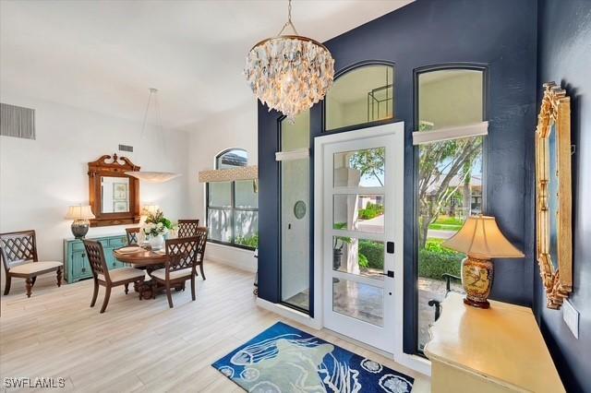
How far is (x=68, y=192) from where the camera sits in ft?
15.9

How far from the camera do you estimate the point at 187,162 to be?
677 centimetres

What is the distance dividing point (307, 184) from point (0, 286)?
5251 mm

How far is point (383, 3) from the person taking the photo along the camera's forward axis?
2.33 meters

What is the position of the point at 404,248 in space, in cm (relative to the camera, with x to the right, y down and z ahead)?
(102, 49, 234)

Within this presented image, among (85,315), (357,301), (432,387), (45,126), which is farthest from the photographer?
(45,126)

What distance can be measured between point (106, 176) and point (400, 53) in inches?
232

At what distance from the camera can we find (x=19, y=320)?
10.5 feet

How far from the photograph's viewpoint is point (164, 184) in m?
6.27

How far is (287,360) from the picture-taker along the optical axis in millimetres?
2441

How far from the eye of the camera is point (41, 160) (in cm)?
453

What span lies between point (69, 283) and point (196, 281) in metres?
2.25

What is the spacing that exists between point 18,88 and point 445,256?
653cm

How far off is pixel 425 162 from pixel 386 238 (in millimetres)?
808

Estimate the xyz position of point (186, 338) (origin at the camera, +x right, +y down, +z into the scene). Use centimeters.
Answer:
(-124, 162, 284)

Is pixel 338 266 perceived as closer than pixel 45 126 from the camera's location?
Yes

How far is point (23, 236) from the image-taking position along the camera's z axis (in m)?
4.27

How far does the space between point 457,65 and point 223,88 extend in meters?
3.38

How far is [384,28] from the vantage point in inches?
98.7

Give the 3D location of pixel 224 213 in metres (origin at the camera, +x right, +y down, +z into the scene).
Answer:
(-1.72, 0.42, 6.06)

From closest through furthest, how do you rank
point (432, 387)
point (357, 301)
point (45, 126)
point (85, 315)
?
point (432, 387)
point (357, 301)
point (85, 315)
point (45, 126)

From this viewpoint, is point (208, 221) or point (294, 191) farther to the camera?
point (208, 221)
